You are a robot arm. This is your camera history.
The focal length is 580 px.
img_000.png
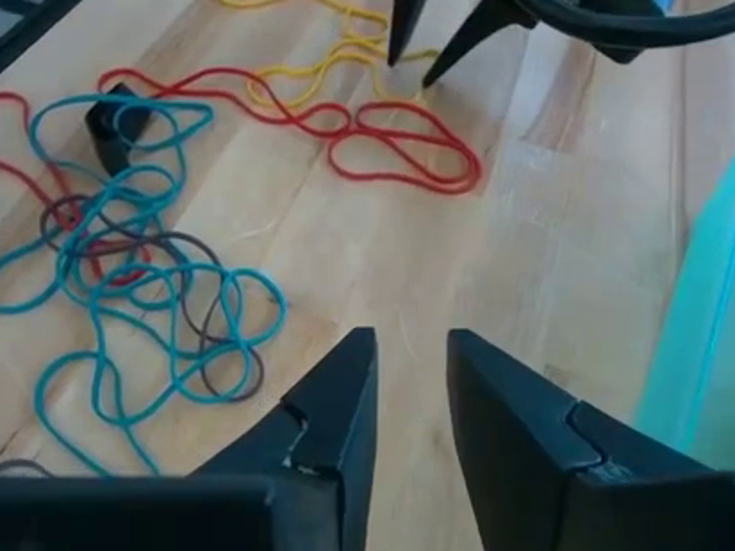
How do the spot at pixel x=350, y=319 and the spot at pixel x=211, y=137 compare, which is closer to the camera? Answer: The spot at pixel x=350, y=319.
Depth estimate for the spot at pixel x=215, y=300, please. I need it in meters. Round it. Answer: About 0.25 m.
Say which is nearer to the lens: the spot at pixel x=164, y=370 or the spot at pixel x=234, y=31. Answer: The spot at pixel x=164, y=370.
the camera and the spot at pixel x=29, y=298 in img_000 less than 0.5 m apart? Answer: Yes.
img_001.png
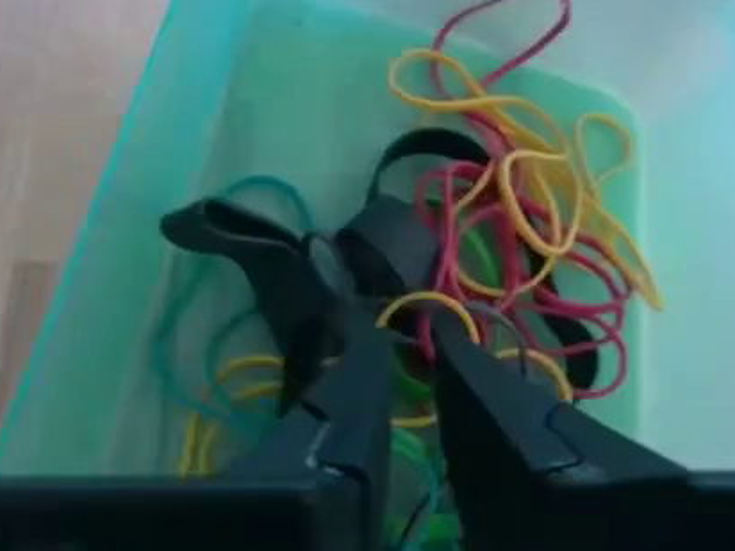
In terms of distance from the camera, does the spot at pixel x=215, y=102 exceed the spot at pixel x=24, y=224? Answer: Yes.
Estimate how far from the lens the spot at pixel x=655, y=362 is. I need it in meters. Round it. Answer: About 0.21 m.
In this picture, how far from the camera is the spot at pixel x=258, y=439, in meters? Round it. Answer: About 0.17 m.
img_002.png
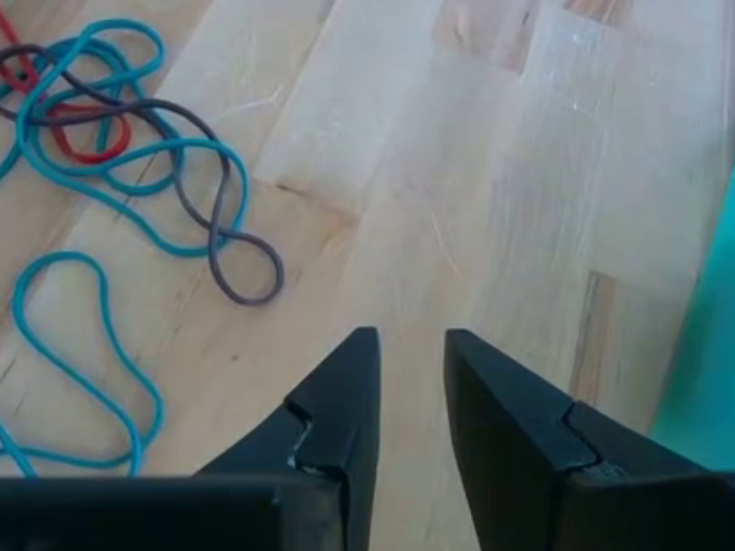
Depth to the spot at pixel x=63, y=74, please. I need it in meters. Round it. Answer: About 0.21 m.
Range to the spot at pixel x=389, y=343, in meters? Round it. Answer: About 0.20 m.
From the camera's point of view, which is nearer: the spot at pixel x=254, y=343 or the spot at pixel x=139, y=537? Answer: The spot at pixel x=139, y=537.
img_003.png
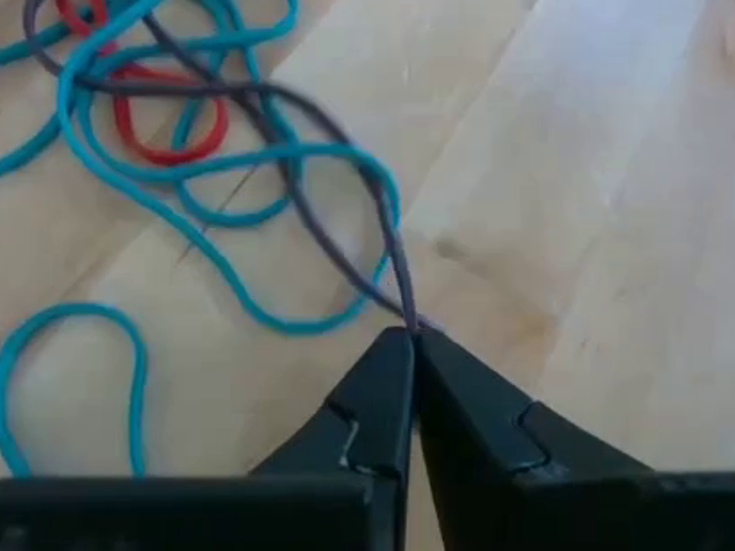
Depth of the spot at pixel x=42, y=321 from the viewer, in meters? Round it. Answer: About 0.11 m.
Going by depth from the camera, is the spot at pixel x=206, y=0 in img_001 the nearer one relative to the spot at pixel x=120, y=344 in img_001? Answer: No.
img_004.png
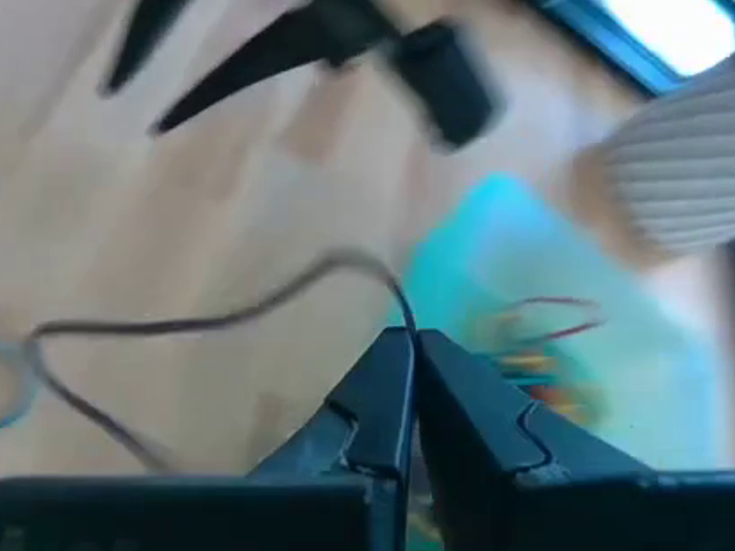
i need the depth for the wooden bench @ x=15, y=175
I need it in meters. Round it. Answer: About 0.23 m.
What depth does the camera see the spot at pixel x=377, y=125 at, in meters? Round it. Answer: About 0.36 m.
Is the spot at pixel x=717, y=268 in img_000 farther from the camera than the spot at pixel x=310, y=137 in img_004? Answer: No.
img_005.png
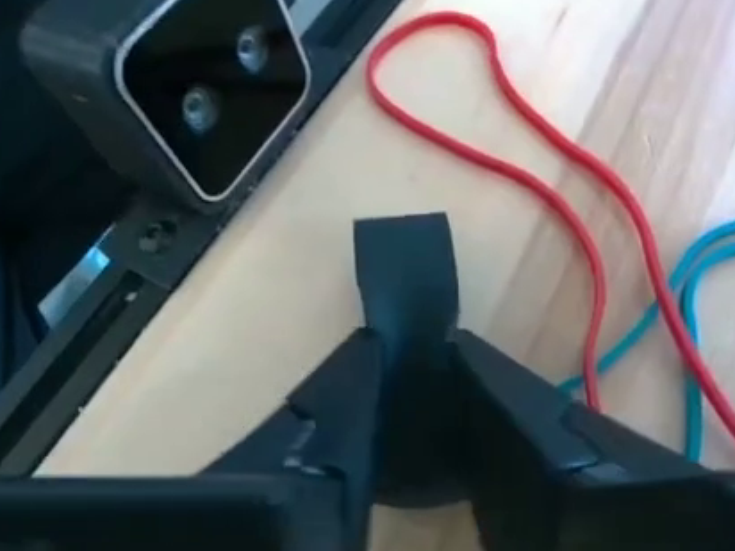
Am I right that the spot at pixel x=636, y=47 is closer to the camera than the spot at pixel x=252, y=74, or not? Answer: No.
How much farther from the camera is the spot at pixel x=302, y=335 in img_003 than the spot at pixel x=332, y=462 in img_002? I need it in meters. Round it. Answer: 0.06 m.
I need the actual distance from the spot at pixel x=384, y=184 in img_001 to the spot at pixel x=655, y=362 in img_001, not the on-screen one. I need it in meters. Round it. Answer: About 0.12 m.
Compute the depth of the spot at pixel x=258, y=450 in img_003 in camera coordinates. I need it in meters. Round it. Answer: About 0.11 m.
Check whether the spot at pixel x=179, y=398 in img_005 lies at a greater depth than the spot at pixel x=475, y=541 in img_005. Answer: Yes.
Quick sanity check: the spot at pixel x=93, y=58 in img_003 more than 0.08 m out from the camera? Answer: Yes.
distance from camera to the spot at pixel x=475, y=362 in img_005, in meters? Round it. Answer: About 0.09 m.
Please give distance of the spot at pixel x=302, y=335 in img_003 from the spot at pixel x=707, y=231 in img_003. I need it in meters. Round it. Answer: About 0.10 m.
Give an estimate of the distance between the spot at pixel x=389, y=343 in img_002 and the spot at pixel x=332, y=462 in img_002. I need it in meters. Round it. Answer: About 0.14 m.
